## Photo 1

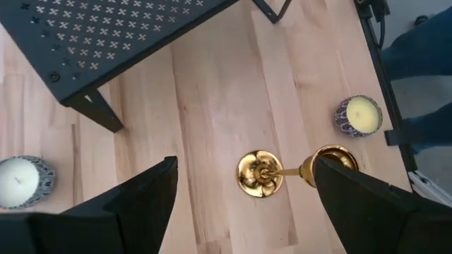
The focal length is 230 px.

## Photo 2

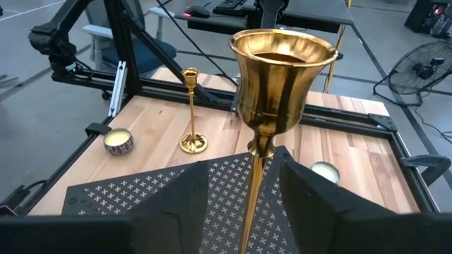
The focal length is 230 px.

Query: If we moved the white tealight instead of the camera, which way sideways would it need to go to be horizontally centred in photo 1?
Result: right
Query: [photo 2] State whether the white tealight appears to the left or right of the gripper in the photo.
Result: right
